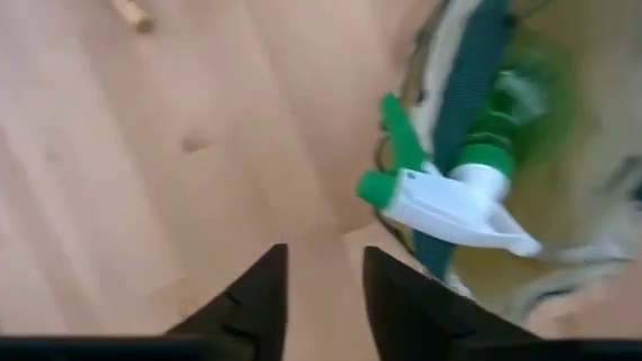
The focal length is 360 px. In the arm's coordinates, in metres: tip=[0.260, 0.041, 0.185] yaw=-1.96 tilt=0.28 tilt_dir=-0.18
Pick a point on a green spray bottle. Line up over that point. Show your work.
Green spray bottle: pixel (448, 201)
Where the gripper would land: (321, 201)
Error right in the picture ≈ 0.055 m
Error up in the picture ≈ 0.014 m
Picture right, in the arm's axes = (cos(yaw), sin(yaw)) = (cos(-1.96), sin(-1.96)) = (-0.379, -0.925)
Picture up, in the arm's axes = (-sin(yaw), cos(yaw)) = (0.925, -0.379)
Move = error right · picture right + error up · picture up = 0.055 · (-0.379, -0.925) + 0.014 · (0.925, -0.379) = (-0.008, -0.056) m
Target = tip + move = (0.260, 0.041) + (-0.008, -0.056) = (0.252, -0.015) m
Length of the move = √((-0.008)² + (-0.056)²) = 0.057 m
Lined up before moving (within 0.02 m)? 0.057 ≥ 0.02, so no
